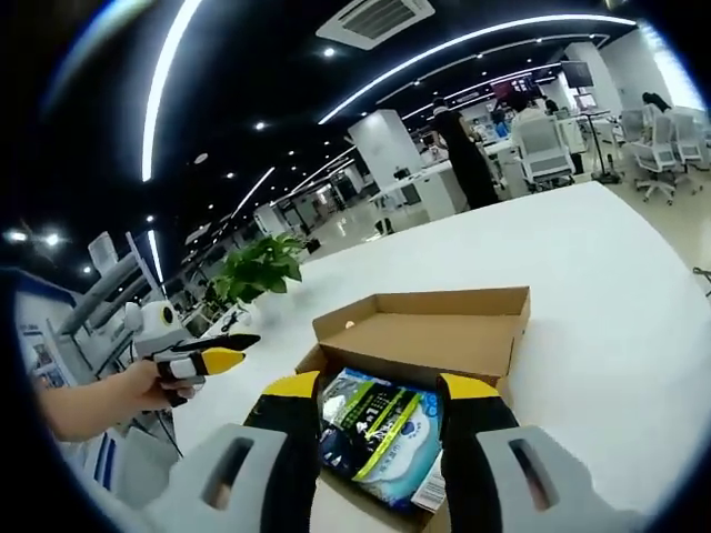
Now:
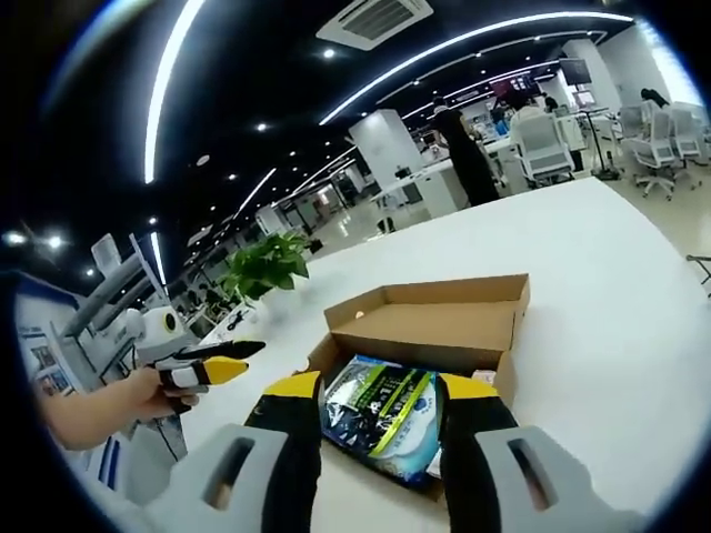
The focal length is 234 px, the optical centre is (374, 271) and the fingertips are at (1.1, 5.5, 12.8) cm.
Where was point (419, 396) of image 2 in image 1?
[407, 420]
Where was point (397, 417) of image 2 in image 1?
[383, 440]
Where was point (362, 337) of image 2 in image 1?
[351, 351]
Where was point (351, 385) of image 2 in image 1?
[338, 401]
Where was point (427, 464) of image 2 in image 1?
[413, 491]
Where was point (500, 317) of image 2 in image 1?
[499, 332]
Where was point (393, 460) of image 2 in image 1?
[379, 484]
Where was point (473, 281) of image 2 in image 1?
[472, 292]
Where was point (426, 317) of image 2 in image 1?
[419, 329]
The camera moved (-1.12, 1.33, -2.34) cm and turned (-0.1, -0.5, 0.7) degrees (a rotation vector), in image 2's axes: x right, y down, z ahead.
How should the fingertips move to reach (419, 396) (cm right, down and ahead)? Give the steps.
Same point in image 1: (407, 420)
Lens distortion: too large to triangulate
Depth by eye ≈ 22.2 cm
Right of the camera ≈ 4.8 cm
Down from the camera ≈ 13.4 cm
From the fingertips = (right, down, depth) − fingertips = (4.8, 13.4, 22.2) − (1.1, 5.5, 12.8) = (3.7, 7.9, 9.4) cm
Between the fingers? no
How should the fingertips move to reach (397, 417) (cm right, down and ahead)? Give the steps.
Same point in image 1: (383, 440)
Lens distortion: too large to triangulate
Depth by eye ≈ 20.7 cm
Right of the camera ≈ 2.4 cm
Down from the camera ≈ 15.0 cm
From the fingertips = (right, down, depth) − fingertips = (2.4, 15.0, 20.7) − (1.1, 5.5, 12.8) = (1.3, 9.5, 7.9) cm
Between the fingers? no
